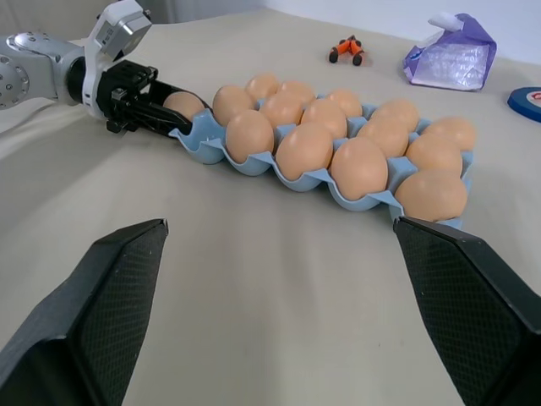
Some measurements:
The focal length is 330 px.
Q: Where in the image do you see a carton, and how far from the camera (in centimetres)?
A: (292, 185), 26 centimeters
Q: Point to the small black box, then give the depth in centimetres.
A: not visible
